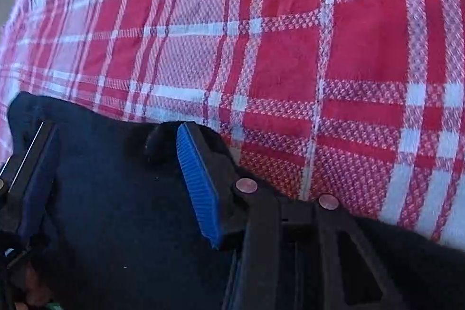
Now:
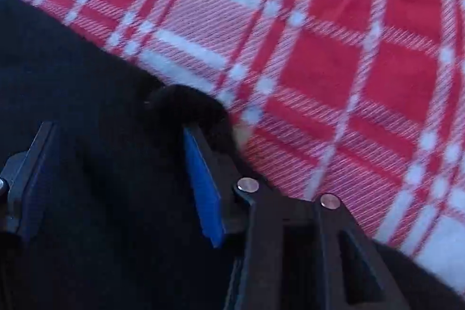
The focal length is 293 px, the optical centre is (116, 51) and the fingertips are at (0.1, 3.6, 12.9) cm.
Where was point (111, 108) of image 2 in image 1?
[125, 161]
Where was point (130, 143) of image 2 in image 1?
[141, 186]
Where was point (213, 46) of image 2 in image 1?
[195, 83]
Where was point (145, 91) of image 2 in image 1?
[144, 137]
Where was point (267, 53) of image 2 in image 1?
[237, 71]
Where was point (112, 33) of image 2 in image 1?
[125, 103]
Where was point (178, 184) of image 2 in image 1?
[183, 204]
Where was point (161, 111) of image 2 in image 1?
[158, 146]
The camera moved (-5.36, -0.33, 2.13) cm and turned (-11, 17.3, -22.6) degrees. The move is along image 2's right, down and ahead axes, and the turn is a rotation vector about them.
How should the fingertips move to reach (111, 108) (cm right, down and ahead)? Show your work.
Match in image 1: (125, 161)
Lens distortion: small
Corrected for the turn = (125, 161) rotated by (11, -17.3, 22.6) degrees = (5, 83)
Shift in x = 5 − 111 = -106 px
Pixels from centre = 5 − 116 = -111 px
Depth = (focal length × move right − pixels from centre × move ahead) ÷ shift = (293 × (-5.36) − (-111) × 2.13) ÷ (-106) = (-1570.48 − (-236.43)) ÷ (-106) = -1334.05 ÷ (-106) = 12.6 cm
Right of the camera = (x − centre x) × depth ÷ focal length = (111 − 116) × 12.6 ÷ 293 = -0.2 cm
Down from the camera = (y − centre y) × depth ÷ focal length = (108 − 51) × 12.6 ÷ 293 = 2.5 cm
From the fingertips = (right, down, depth) − fingertips = (-0.2, 2.5, 12.6) − (0.1, 3.6, 12.9) = (-0.3, -1.1, -0.3) cm
Between the fingers? maybe
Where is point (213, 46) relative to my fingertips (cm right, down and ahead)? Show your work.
Match in image 1: (195, 83)
Lens distortion: small
Corrected for the turn = (195, 83) rotated by (11, -17.3, 22.6) degrees = (100, 37)
Shift in x = 100 − 213 = -113 px
Pixels from centre = 100 − 116 = -16 px
Depth = (focal length × move right − pixels from centre × move ahead) ÷ shift = (293 × (-5.36) − (-16) × 2.13) ÷ (-113) = (-1570.48 − (-34.08)) ÷ (-113) = -1536.4 ÷ (-113) = 13.6 cm
Right of the camera ≈ 4.7 cm
Down from the camera ≈ -0.2 cm
From the fingertips = (right, down, depth) − fingertips = (4.7, -0.2, 13.6) − (0.1, 3.6, 12.9) = (4.6, -3.8, 0.7) cm
Between the fingers? no
